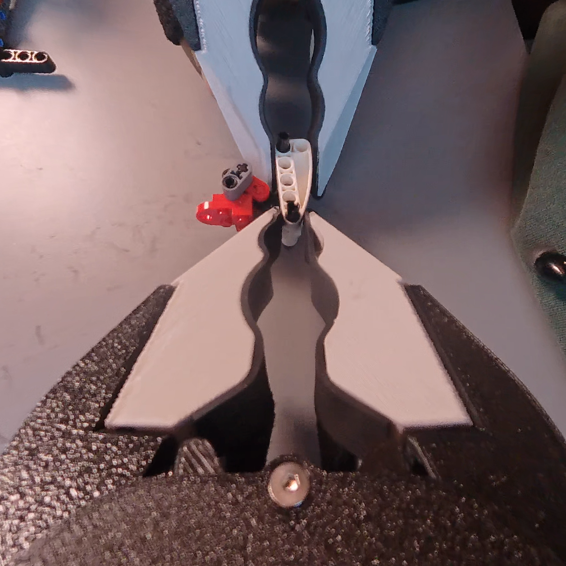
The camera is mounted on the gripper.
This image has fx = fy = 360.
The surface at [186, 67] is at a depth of 20 cm.
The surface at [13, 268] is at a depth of 17 cm.
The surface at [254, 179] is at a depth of 15 cm.
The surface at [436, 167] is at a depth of 19 cm.
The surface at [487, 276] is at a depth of 17 cm.
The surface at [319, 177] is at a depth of 15 cm.
